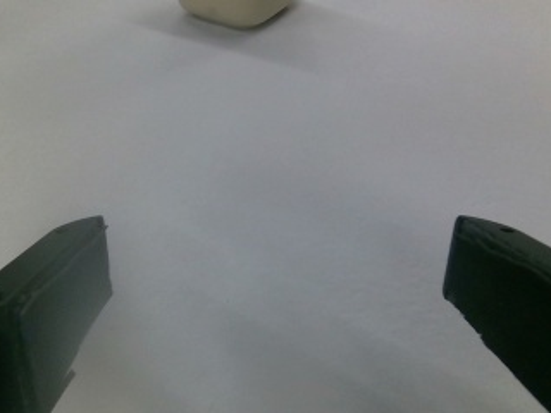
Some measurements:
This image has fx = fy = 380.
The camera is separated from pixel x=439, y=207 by 6.5 inches.
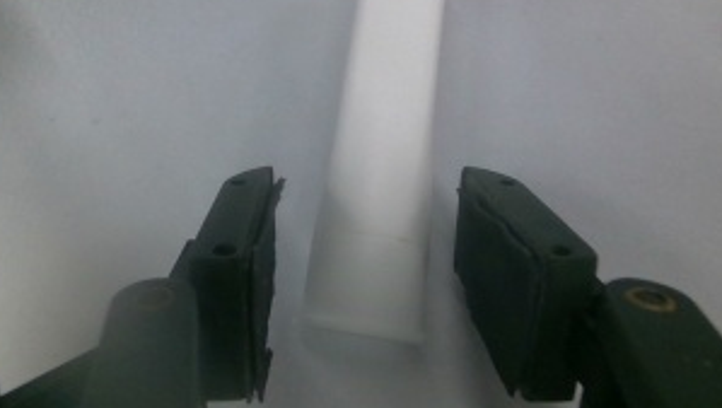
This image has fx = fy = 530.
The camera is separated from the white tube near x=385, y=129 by 4.1 inches.
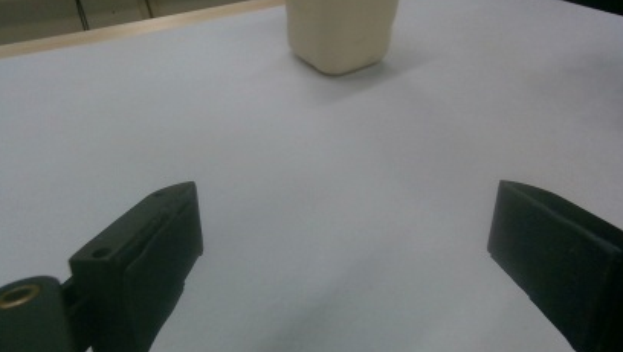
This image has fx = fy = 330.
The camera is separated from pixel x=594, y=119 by 10.6 inches.
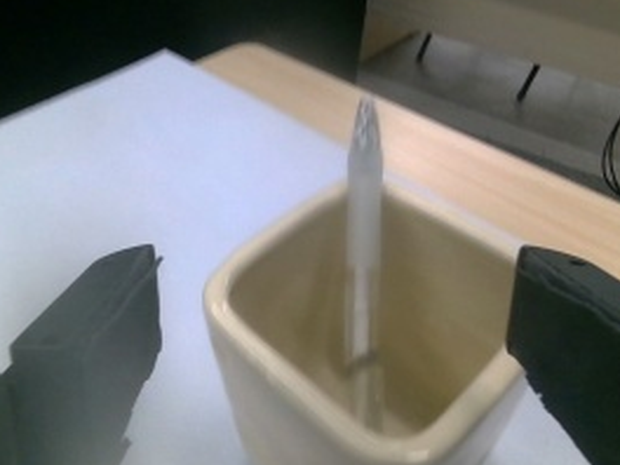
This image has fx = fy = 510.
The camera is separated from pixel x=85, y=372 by 2.4 inches.
